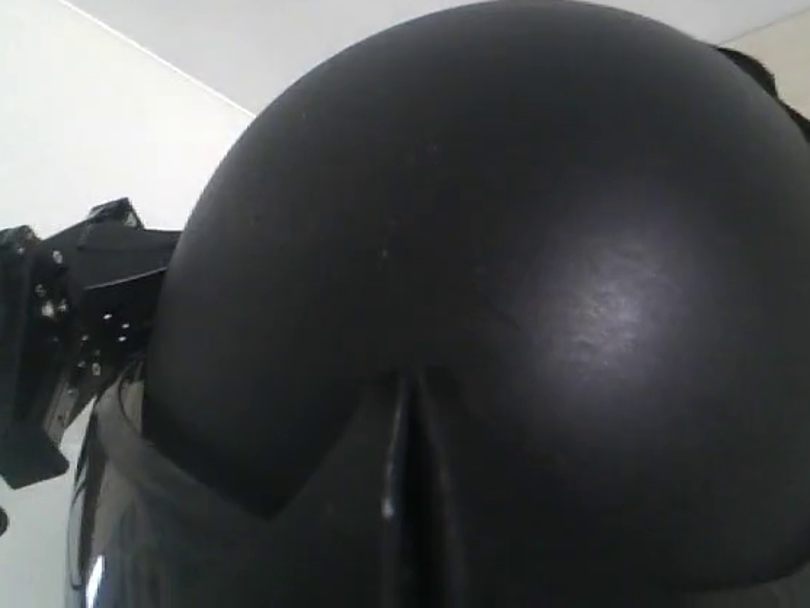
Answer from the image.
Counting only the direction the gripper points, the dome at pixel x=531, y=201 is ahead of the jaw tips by 0.005 metres.
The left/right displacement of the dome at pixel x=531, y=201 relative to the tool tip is 0.019 metres to the right.
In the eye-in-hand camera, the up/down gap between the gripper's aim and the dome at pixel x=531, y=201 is 0.037 metres up.
